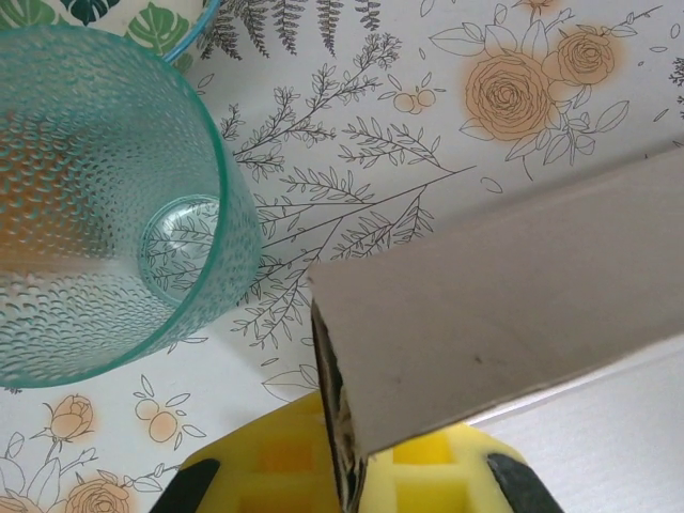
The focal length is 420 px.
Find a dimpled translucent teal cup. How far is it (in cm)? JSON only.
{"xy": [131, 241], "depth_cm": 17.5}
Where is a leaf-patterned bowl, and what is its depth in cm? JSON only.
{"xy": [172, 27], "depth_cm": 18.4}
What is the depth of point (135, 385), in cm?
17.7
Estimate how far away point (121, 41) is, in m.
0.090
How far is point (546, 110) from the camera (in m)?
0.190
